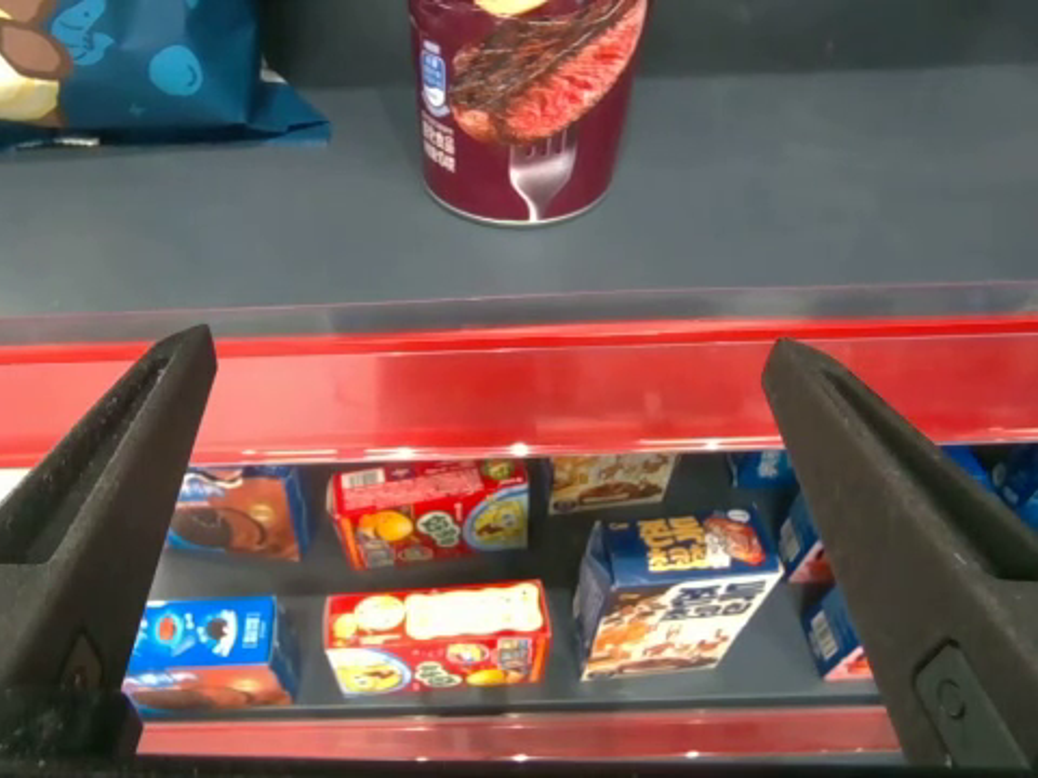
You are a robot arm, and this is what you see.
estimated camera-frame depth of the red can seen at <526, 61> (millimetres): 185
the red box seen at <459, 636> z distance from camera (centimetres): 44.9
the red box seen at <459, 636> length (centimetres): 14.4
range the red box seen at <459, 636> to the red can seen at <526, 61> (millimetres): 357
